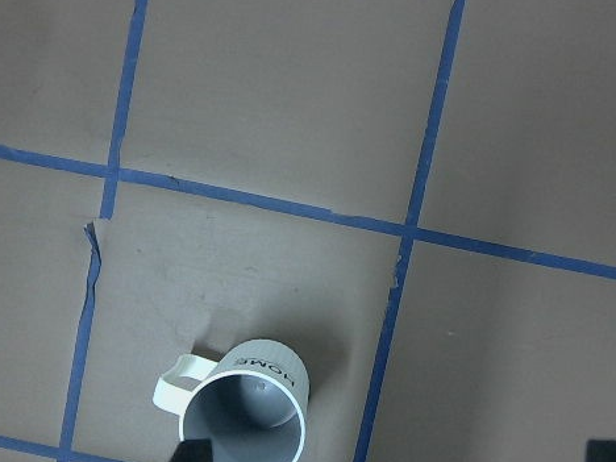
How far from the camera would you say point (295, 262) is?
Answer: approx. 50cm
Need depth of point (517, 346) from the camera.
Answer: approx. 49cm
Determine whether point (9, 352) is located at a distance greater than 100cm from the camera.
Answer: no
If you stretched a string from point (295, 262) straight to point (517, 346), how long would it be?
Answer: approx. 19cm
